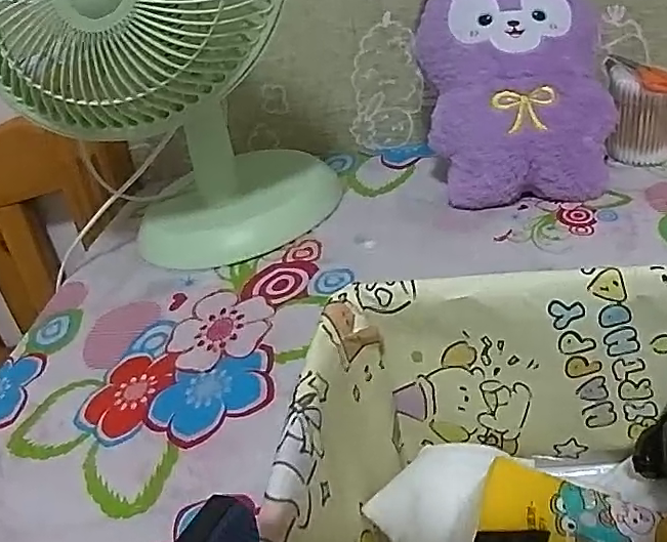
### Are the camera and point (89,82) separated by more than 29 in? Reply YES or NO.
NO

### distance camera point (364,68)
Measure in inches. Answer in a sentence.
It's 21.4 in away.

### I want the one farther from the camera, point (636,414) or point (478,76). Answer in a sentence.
That would be point (478,76).

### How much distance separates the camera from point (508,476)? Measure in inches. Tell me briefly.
Looks like 5.7 in.

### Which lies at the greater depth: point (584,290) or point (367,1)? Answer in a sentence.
I'd go with point (367,1).

